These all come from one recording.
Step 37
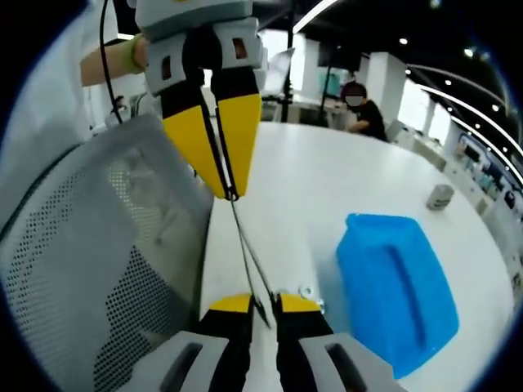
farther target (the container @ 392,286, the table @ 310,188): The table
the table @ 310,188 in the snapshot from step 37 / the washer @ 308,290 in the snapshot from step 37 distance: 0.19 m
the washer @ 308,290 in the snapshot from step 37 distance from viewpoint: 0.16 m
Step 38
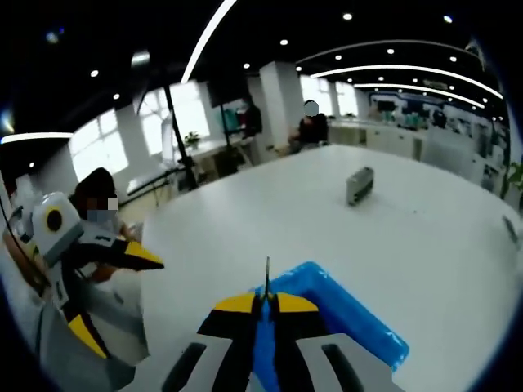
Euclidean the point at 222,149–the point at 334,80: 4.96 m
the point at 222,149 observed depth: 2.00 m
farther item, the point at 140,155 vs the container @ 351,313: The point at 140,155
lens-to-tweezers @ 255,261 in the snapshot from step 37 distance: 0.18 m
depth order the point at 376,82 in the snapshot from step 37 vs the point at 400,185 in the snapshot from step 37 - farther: The point at 376,82 in the snapshot from step 37
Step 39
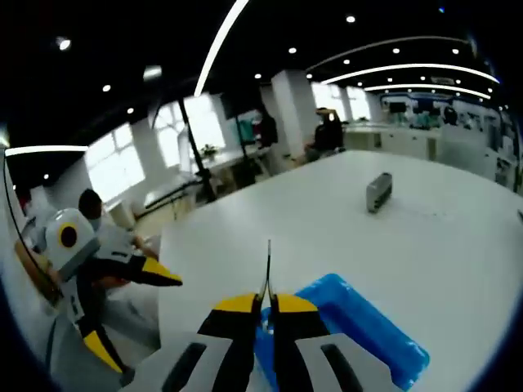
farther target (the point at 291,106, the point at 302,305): The point at 291,106
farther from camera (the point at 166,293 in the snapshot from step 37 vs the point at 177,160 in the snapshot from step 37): The point at 177,160 in the snapshot from step 37
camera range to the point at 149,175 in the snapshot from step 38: 0.73 m
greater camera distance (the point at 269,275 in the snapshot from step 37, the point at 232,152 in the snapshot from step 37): The point at 269,275 in the snapshot from step 37
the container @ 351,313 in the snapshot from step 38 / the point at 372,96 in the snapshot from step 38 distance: 6.96 m
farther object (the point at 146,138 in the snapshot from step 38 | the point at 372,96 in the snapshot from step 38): The point at 372,96 in the snapshot from step 38
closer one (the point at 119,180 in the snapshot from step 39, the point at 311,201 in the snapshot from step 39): The point at 311,201 in the snapshot from step 39
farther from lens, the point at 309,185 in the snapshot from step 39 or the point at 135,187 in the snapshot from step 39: The point at 135,187 in the snapshot from step 39
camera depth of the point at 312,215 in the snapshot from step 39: 0.43 m
